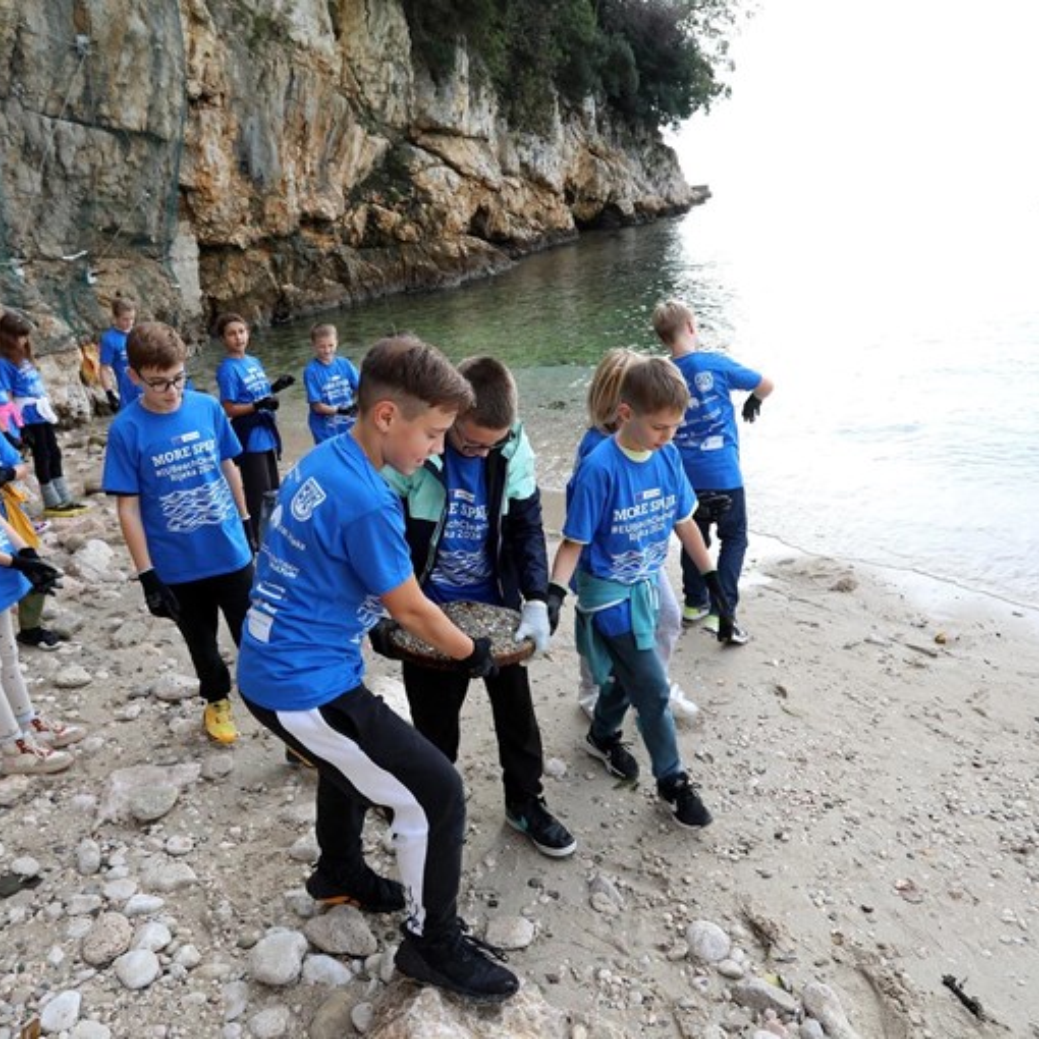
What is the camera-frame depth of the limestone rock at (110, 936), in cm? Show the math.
Edges: (106, 912), (106, 966)
Physical span parallel to the image plane: about 17.4 cm
Apparent span = 966 - 912 = 54 px
Focal length: about 760 px
Distance = focal length * physical span / apparent span = 760 * 17.4 / 54 = 244.9 cm
